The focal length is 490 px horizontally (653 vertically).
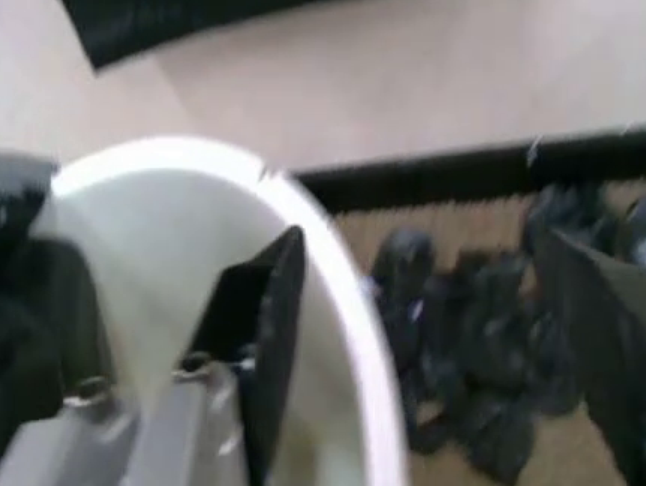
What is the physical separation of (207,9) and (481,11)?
197mm

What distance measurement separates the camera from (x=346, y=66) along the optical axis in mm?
407

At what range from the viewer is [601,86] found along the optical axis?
1.228 ft

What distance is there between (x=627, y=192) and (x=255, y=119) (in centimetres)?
35.0

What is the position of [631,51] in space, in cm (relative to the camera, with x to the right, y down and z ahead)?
(23.5, -10.9, 34.9)

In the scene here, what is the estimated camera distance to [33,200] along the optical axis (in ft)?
0.759

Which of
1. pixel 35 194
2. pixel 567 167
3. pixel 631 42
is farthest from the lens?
pixel 567 167

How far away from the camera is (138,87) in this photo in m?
0.460

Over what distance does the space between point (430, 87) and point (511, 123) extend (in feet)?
0.257

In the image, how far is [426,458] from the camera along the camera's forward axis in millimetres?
402

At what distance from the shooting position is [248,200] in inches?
8.14

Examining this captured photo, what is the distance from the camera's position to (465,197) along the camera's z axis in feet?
1.569

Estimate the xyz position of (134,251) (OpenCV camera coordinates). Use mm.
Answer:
(-93, 3, 252)

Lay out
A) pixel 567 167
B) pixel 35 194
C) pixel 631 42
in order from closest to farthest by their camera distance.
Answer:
1. pixel 35 194
2. pixel 631 42
3. pixel 567 167

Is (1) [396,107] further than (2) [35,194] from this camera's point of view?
Yes

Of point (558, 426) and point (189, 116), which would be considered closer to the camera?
point (558, 426)

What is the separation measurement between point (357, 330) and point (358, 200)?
358 mm

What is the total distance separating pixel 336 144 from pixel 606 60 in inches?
9.30

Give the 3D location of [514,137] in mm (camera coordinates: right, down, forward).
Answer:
(174, -72, 428)

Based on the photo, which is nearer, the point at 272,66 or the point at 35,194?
the point at 35,194

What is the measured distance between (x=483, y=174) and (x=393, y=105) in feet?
0.344

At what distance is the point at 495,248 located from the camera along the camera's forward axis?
1.486 feet

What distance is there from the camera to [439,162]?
0.459m
